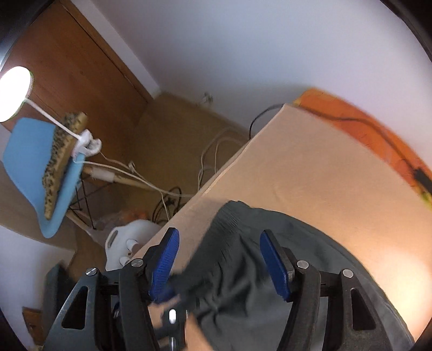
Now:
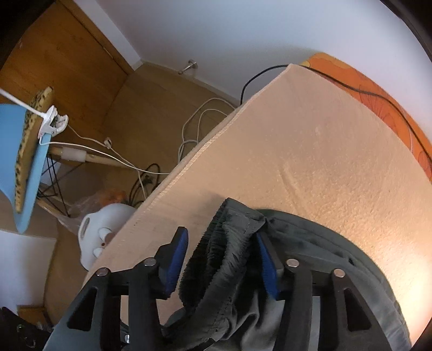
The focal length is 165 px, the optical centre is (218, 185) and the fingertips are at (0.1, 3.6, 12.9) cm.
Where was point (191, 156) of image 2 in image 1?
[211, 181]
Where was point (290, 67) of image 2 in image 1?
[284, 107]
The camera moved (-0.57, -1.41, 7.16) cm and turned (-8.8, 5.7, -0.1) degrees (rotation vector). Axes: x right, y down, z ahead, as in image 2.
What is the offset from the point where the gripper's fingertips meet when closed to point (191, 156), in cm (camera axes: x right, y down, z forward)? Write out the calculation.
Same point in image 1: (211, 181)
Lens distortion: small
Corrected for the turn = (211, 181) rotated by (8.8, -5.7, 0.1) degrees = (194, 155)
Shift in x = 194 − 191 = 3 px, too small to triangulate
Depth by eye ≈ 15.4 cm
Right of the camera = (x − centre x) × depth ÷ focal length = (191 − 218) × 15.4 ÷ 165 = -2.5 cm
Down from the camera = (y − centre y) × depth ÷ focal length = (156 − 185) × 15.4 ÷ 165 = -2.7 cm
Offset = (right, down, depth) − fingertips = (-2.5, -2.7, 15.4) − (0.1, 3.6, 12.9) = (-2.6, -6.3, 2.5) cm
Would the fingertips close on that exact spot? no
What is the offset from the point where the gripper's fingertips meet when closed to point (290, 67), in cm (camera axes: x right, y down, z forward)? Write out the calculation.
Same point in image 1: (284, 107)
Lens distortion: too large to triangulate
Depth by eye ≈ 15.7 cm
Right of the camera ≈ 9.3 cm
Down from the camera ≈ -15.2 cm
Offset = (right, down, depth) − fingertips = (9.3, -15.2, 15.7) − (0.1, 3.6, 12.9) = (9.2, -18.8, 2.8) cm
Would the fingertips close on that exact spot? no
